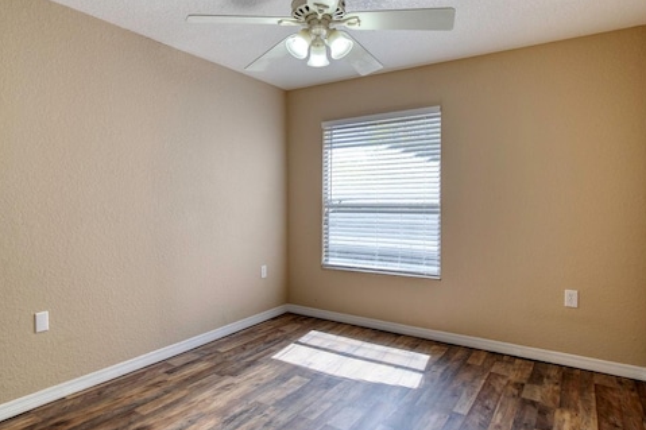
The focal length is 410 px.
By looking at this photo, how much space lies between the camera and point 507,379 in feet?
9.59

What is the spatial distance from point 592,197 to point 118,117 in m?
3.40

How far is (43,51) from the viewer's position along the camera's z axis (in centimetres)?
232

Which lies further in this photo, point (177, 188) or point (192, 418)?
point (177, 188)

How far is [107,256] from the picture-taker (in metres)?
2.71

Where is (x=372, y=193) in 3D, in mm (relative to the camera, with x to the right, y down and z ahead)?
(466, -213, 3972)

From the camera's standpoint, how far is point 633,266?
2965mm

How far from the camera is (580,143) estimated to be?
10.1 feet

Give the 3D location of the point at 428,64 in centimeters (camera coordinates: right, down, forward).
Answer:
(91, -132, 360)

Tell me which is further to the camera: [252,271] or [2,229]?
[252,271]

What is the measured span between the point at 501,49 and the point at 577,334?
2.22 m

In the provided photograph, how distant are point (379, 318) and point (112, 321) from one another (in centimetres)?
231

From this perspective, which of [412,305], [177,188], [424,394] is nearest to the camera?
[424,394]

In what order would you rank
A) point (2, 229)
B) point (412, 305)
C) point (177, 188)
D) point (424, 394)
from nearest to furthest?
1. point (2, 229)
2. point (424, 394)
3. point (177, 188)
4. point (412, 305)

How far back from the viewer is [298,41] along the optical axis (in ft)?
7.11

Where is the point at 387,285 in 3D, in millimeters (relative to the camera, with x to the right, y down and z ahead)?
(589, 646, 3899)

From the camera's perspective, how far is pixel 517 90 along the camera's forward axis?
3.27 metres

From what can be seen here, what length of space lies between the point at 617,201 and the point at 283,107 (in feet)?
9.93

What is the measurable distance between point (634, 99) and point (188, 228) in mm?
3367

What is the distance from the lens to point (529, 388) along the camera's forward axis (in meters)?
2.79

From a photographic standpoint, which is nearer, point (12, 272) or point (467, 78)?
point (12, 272)

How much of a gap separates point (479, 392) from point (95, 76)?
323 cm

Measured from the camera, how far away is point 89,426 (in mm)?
2180
